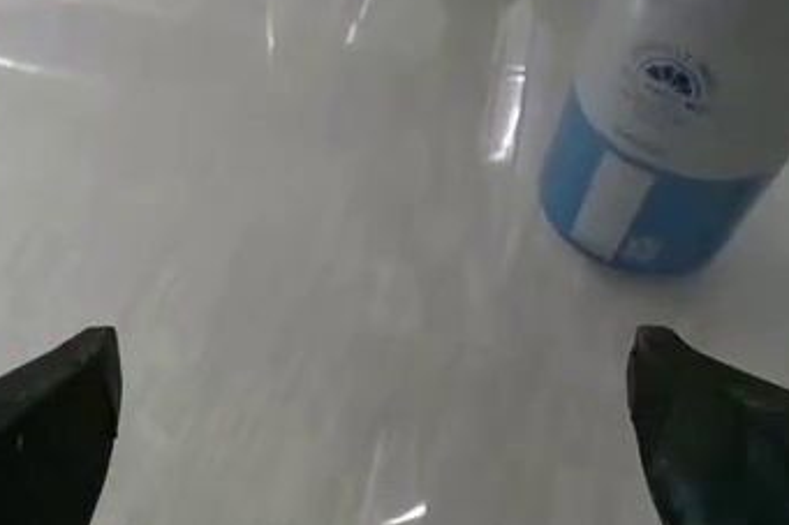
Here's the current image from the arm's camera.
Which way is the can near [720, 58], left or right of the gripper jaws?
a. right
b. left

a

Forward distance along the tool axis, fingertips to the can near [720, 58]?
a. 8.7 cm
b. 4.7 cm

a

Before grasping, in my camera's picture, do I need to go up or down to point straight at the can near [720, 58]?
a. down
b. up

b

